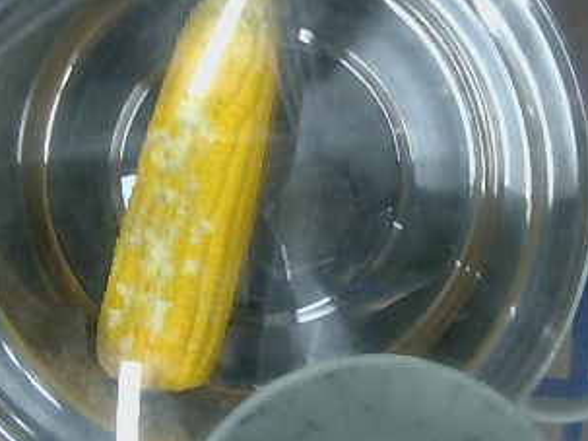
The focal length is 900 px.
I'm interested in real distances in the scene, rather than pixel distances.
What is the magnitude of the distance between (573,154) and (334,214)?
0.129 m

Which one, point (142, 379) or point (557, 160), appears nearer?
point (557, 160)

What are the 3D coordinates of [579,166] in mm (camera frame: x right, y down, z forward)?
(93, -18, 289)

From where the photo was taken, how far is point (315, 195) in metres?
0.379

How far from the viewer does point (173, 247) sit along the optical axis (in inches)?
12.56

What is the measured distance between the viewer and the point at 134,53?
0.347 metres

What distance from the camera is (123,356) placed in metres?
0.315

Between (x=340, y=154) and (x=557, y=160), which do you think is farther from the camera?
(x=340, y=154)

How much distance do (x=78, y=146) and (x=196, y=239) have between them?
0.172ft

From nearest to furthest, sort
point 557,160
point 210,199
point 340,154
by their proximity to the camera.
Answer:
point 557,160
point 210,199
point 340,154

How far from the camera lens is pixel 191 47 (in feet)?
1.107

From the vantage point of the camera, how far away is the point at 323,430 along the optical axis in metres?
0.150

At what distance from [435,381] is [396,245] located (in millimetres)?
227

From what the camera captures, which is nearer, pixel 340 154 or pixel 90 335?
pixel 90 335

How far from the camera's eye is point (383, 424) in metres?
0.149

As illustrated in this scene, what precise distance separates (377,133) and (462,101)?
42 mm

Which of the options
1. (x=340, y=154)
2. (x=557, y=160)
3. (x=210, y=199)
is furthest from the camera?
(x=340, y=154)

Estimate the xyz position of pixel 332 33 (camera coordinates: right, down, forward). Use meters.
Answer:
(0.016, -0.075, 0.359)

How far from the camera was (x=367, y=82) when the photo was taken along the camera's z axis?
13.68 inches

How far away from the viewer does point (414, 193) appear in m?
0.331

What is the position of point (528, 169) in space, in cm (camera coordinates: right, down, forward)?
(7.8, -1.7, 29.7)

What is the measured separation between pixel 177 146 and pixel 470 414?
18.9 centimetres
